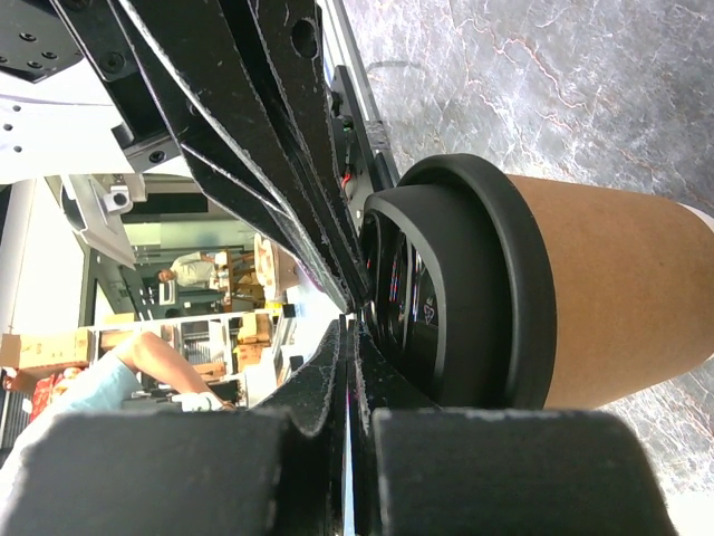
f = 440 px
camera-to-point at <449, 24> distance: 28.4 cm
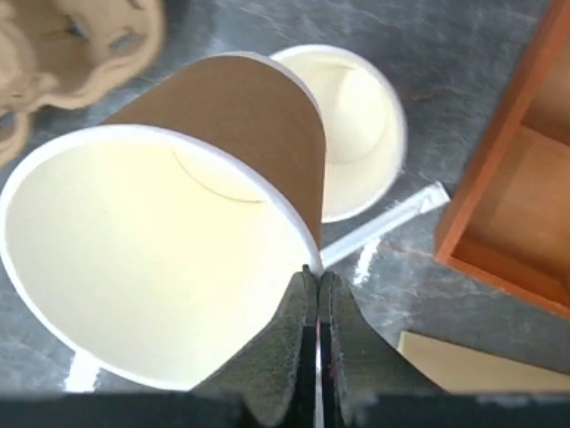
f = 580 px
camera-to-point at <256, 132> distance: 14.6 cm
